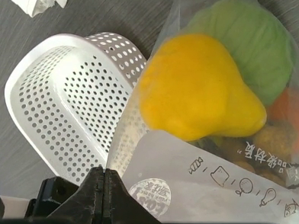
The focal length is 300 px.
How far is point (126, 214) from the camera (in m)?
0.084
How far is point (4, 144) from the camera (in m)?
0.732
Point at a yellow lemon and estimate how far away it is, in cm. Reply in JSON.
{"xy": [197, 90], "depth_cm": 19.9}
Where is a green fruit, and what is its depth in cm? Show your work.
Position in the image: (248, 36)
Edge pixels: (209, 6), (289, 78)
Size in pixels = √((289 − 209)² + (78 − 6)²) = 108 px
True size ≈ 8.4 cm
Distance from the camera = focal length × true size ÷ size in pixels = 300 × 8.4 ÷ 108 = 23.3 cm
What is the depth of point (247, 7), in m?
0.236
